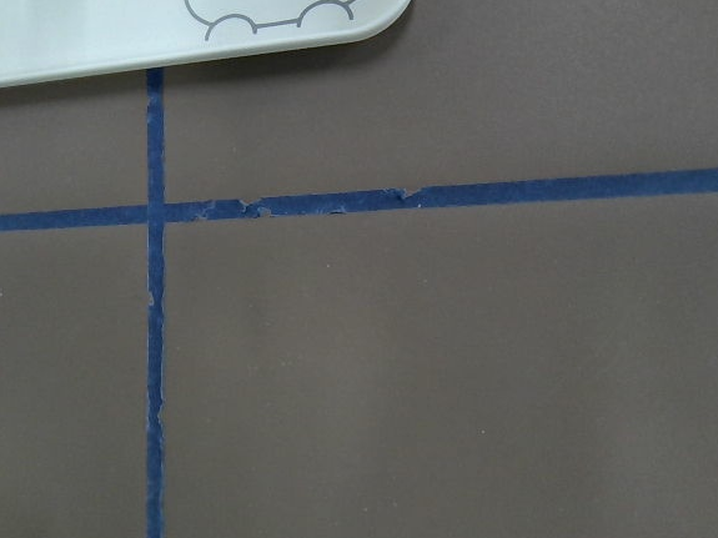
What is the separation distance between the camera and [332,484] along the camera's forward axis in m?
0.275

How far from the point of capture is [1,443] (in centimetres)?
32.3

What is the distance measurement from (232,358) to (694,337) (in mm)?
209

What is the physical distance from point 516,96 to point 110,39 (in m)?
0.217

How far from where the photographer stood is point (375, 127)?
0.275 m

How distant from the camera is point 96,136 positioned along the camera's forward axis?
31.3 cm

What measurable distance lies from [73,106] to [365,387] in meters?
0.222

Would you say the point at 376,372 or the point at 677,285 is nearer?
the point at 677,285

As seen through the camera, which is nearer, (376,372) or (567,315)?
(567,315)

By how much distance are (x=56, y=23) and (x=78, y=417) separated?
0.219 meters

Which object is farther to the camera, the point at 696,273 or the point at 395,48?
the point at 395,48

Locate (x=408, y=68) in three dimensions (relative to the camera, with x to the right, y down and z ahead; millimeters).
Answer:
(24, -95, 272)

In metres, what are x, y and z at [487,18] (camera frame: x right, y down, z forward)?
(0.059, -0.116, 0.264)

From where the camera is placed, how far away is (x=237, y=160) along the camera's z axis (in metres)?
0.292

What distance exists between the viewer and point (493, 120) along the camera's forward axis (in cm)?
26.2

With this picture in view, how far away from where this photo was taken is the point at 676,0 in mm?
244

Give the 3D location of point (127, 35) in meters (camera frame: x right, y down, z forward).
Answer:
(-0.124, -0.126, 0.308)

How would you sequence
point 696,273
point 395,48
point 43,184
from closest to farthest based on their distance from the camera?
1. point 696,273
2. point 395,48
3. point 43,184

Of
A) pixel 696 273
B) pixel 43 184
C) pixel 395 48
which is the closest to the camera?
pixel 696 273

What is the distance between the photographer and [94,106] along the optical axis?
31.4cm

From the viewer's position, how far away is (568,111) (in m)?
0.254

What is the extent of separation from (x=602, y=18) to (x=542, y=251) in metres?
0.106

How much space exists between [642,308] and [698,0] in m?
0.134
